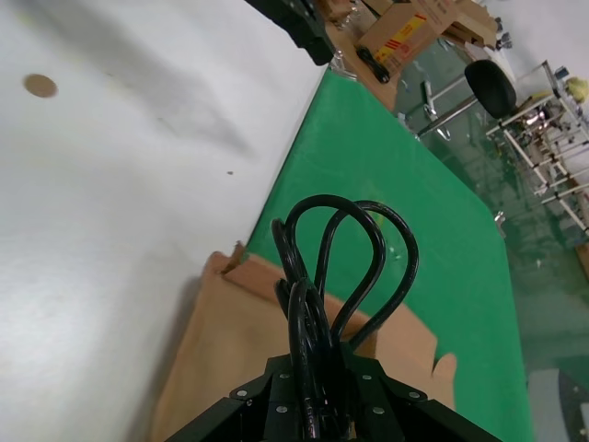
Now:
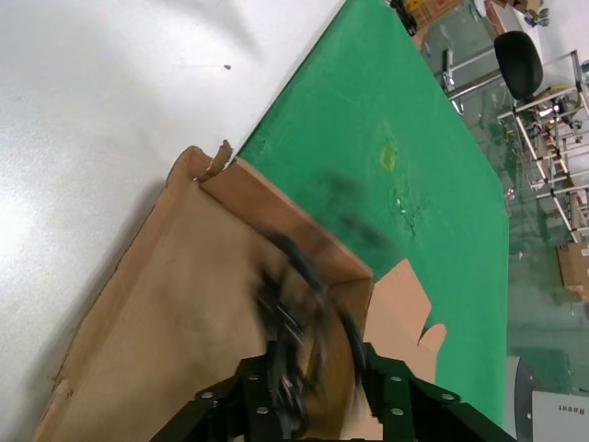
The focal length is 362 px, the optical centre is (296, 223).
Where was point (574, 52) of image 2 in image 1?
[545, 63]
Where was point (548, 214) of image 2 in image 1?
[559, 216]
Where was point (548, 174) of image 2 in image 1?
[548, 178]
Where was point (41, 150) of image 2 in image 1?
[106, 274]
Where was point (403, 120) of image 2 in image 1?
[384, 176]
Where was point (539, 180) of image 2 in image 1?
[541, 185]
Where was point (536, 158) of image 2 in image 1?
[532, 166]
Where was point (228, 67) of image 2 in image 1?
[231, 173]
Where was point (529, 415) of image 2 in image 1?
[582, 431]
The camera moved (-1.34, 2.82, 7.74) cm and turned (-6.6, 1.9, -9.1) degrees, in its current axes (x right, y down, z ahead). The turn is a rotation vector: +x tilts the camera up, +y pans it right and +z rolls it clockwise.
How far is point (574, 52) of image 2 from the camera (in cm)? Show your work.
Same point in image 1: (545, 63)
Lens distortion: small
Without the rotation = (545, 63) rotated by (6.6, -1.9, 9.1) degrees = (566, 58)
Disparity in x = 566 - 574 = -8 px, too small to triangulate
Depth by eye ≈ 366.9 cm
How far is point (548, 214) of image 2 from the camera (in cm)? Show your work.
Same point in image 1: (559, 216)
Lens distortion: small
Without the rotation = (559, 216) rotated by (6.6, -1.9, 9.1) degrees = (543, 215)
Disparity in x = 543 - 548 = -5 px, too small to triangulate
Depth by eye ≈ 426.7 cm
